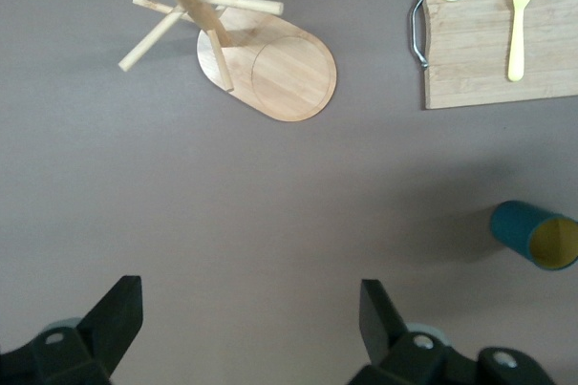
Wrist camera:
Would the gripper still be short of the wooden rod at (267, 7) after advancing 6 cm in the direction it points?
Yes
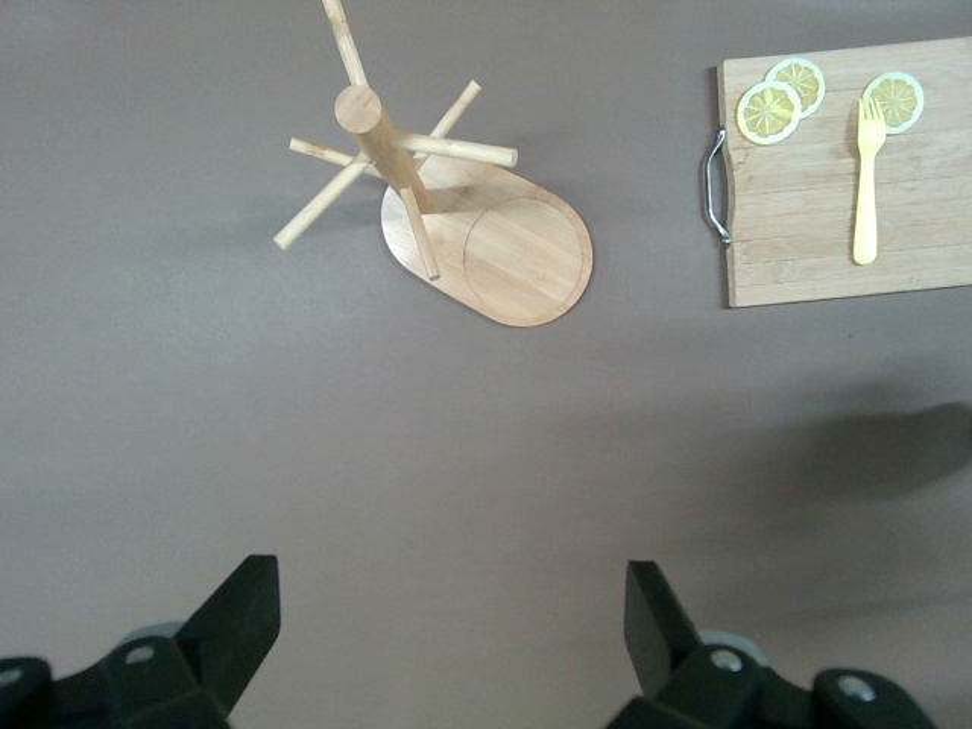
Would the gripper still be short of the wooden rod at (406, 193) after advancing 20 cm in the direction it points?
Yes
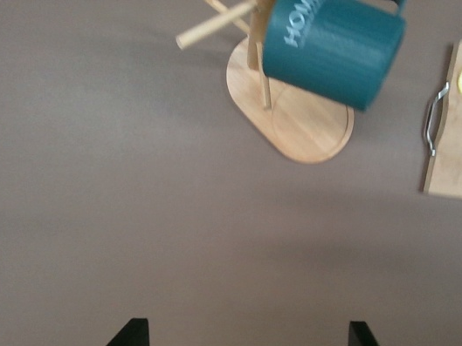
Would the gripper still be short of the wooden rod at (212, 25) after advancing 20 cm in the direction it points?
No
